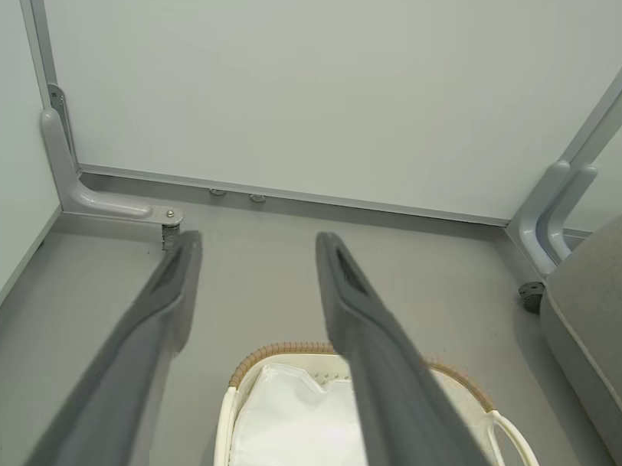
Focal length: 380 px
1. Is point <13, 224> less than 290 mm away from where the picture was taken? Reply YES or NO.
NO.
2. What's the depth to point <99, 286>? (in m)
0.584 m.
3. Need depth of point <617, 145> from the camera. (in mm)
795 mm.
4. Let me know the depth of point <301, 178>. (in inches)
30.0 in.
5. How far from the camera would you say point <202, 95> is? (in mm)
621 mm.
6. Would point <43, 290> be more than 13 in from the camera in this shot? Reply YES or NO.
YES.
